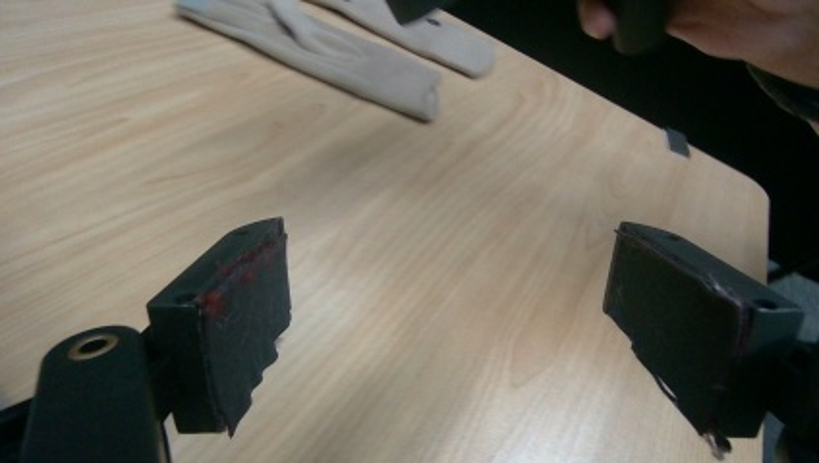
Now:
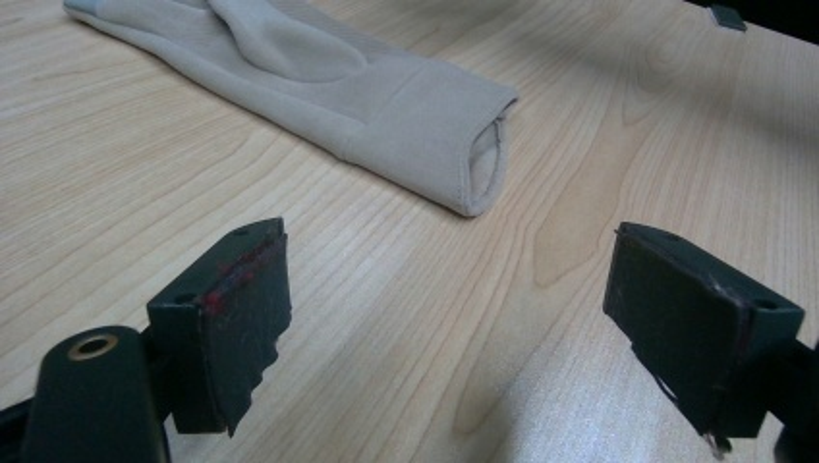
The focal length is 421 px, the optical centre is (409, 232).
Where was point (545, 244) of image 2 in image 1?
[520, 352]
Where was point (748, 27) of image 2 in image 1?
[692, 153]
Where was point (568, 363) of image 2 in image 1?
[529, 445]
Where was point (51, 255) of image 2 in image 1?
hidden
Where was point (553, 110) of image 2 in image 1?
[534, 232]
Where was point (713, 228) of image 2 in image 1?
hidden
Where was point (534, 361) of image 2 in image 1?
[507, 443]
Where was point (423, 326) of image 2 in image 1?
[437, 414]
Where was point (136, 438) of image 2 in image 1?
on the gripper
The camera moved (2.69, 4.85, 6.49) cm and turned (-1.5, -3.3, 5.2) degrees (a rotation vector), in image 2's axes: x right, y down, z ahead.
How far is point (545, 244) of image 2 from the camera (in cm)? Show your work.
Match in image 1: (520, 352)
Lens distortion: small
Without the rotation = (520, 352) rotated by (1.5, 3.3, -5.2) degrees = (556, 330)
Shift in y = 330 - 244 = 86 px
Pixels from centre = 330 - 232 = 98 px
Depth = (focal length * move down - pixels from centre * move ahead) / shift = (421 * 4.85 - 98 * 6.49) / 86 = (2041.85 - 636.02) / 86 = 1405.83 / 86 = 16.3 cm
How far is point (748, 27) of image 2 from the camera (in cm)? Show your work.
Match in image 1: (692, 153)
Lens distortion: small
Without the rotation = (692, 153) rotated by (1.5, 3.3, -5.2) degrees = (721, 110)
Shift in y = 110 - 27 = 83 px
Pixels from centre = 110 - 232 = -122 px
Depth = (focal length * move down - pixels from centre * move ahead) / shift = (421 * 4.85 - (-122) * 6.49) / 83 = (2041.85 - (-791.78)) / 83 = 2833.63 / 83 = 34.1 cm
